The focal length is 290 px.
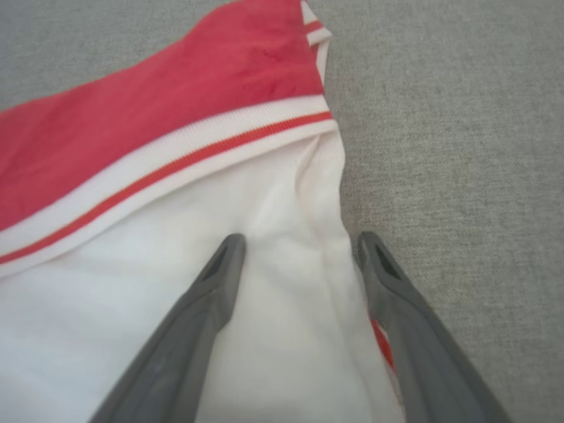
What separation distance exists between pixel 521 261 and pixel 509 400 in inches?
1.73

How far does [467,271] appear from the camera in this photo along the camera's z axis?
0.089 meters

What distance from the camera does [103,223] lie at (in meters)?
0.112

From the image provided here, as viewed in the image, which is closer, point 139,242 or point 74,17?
point 139,242

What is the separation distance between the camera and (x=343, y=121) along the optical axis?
0.391 ft

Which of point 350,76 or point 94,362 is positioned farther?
point 350,76

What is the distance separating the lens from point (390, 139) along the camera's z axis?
112 mm

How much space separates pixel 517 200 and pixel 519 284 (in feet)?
0.098

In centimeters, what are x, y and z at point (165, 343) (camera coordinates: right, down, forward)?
(-2.7, 3.0, 6.7)

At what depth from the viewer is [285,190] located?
10.8cm

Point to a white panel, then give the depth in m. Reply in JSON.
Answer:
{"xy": [111, 329], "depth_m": 0.104}

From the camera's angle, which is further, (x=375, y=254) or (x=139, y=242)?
(x=139, y=242)

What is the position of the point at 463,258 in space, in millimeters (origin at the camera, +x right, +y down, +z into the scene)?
(61, 16, 91)

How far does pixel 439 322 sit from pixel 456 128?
80 mm

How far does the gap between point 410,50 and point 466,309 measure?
11.2 cm

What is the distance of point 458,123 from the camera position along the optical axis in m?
0.110

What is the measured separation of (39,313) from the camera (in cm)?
11.0

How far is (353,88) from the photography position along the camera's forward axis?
125 mm
